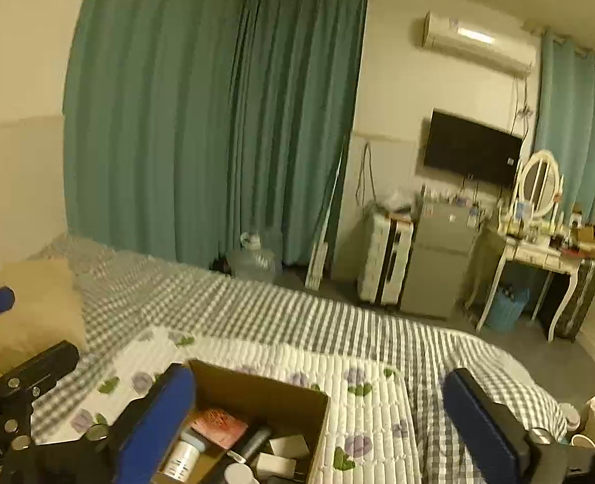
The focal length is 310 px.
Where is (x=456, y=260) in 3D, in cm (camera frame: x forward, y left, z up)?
(192.0, -106.9, -10.3)

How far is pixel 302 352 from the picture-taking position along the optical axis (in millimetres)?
588

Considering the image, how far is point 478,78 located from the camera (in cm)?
184.1

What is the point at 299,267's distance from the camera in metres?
2.618

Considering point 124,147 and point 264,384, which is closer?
point 264,384

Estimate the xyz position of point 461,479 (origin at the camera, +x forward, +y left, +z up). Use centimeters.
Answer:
(25.6, -19.5, -28.0)

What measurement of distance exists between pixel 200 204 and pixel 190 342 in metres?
1.649

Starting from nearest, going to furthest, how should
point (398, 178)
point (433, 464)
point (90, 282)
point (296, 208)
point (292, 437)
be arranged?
point (433, 464), point (292, 437), point (90, 282), point (398, 178), point (296, 208)

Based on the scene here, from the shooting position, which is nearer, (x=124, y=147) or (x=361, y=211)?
(x=124, y=147)

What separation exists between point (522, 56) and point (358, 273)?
2.213m

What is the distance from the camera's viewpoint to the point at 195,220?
2063 mm

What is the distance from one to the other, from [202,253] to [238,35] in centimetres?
174.6

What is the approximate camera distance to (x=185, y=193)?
187.9 centimetres

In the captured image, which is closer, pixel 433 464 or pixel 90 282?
pixel 433 464

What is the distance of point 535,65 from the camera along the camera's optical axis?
1671mm

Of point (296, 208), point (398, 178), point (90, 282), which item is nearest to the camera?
point (90, 282)

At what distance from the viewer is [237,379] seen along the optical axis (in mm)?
420

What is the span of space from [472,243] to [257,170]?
5.586 ft

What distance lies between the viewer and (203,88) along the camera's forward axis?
181.6cm

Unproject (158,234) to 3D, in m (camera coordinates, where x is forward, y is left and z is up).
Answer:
(1.653, 0.781, 0.058)

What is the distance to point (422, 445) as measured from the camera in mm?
346

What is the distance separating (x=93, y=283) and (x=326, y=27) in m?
2.378

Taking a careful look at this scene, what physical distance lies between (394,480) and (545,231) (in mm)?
2283
